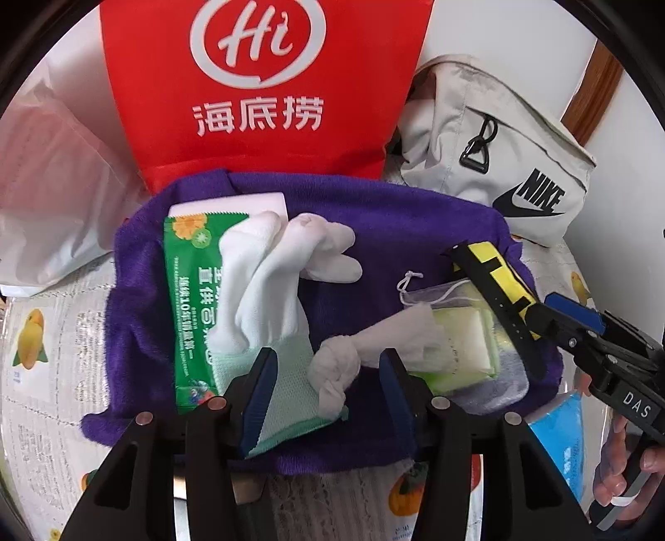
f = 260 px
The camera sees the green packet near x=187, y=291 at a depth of 13 cm.
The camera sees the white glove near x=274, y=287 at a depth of 12 cm.
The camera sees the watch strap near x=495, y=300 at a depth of 17 cm.
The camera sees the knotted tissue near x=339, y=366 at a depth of 14 cm.
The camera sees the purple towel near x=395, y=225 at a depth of 23 cm.
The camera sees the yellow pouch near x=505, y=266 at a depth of 20 cm.
